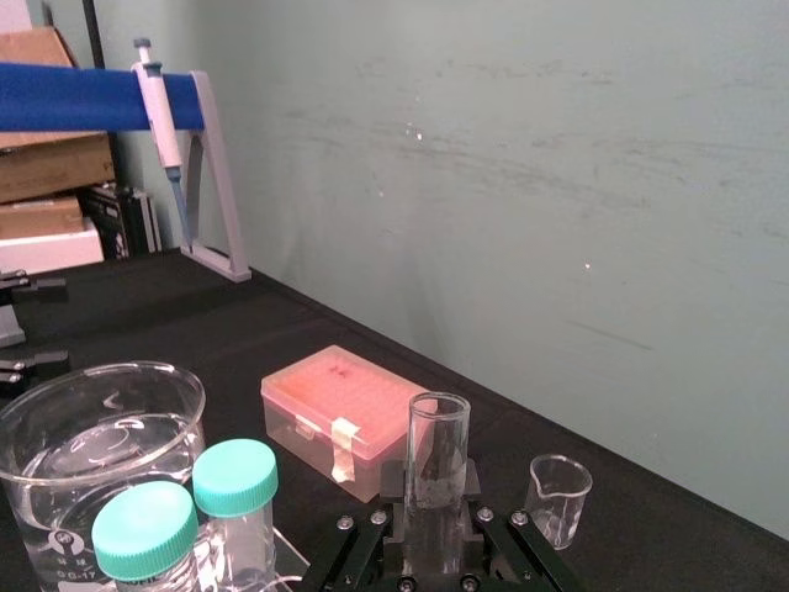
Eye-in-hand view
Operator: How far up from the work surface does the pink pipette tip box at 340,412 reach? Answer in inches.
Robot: 2.3 inches
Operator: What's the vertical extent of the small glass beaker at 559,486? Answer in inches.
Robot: 2.0 inches
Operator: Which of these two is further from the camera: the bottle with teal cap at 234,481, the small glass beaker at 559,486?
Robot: The small glass beaker
